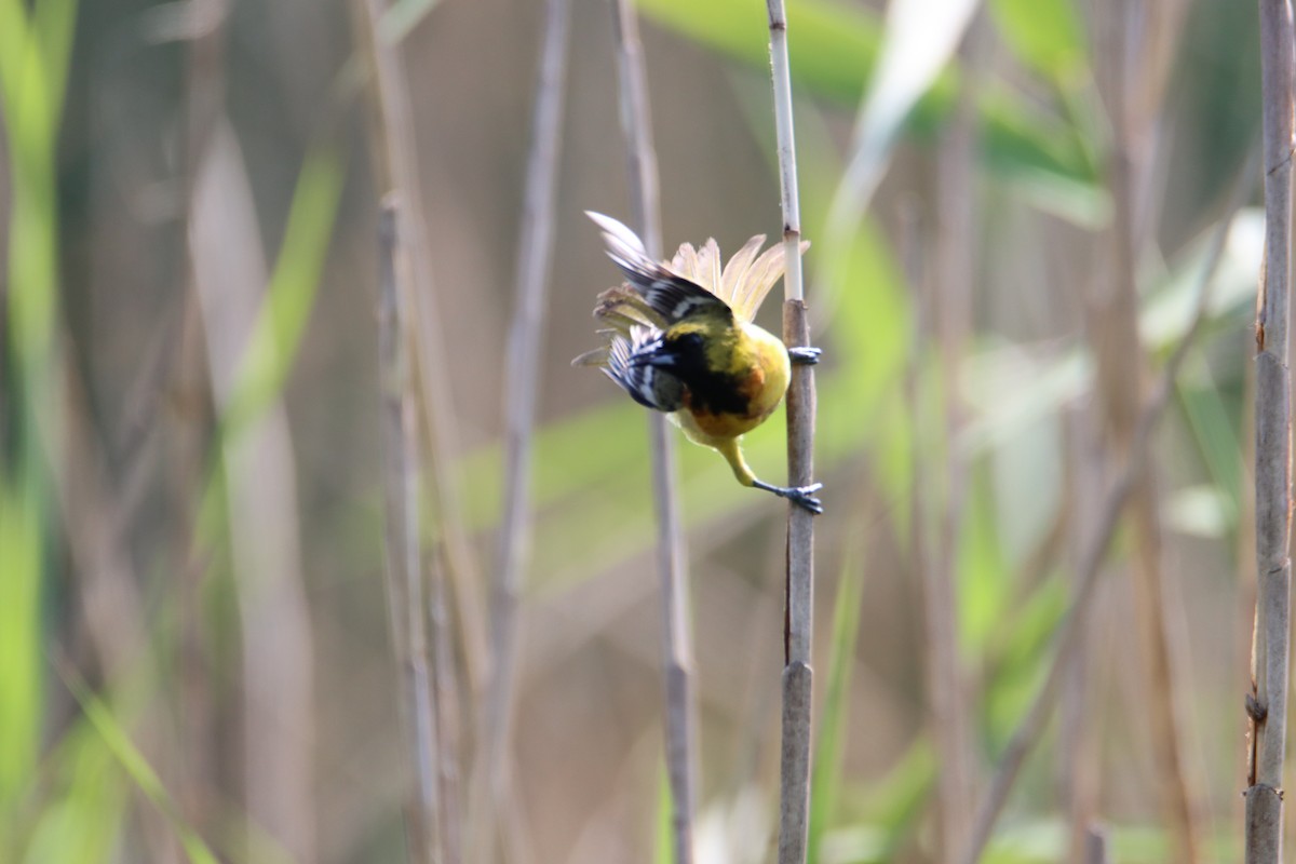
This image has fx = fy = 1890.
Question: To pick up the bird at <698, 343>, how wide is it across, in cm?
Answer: Approx. 7cm.

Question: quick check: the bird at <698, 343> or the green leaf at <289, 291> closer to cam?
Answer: The bird.

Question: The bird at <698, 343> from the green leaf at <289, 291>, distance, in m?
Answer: Approx. 0.44m.

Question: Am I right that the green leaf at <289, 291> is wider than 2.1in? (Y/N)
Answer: N.

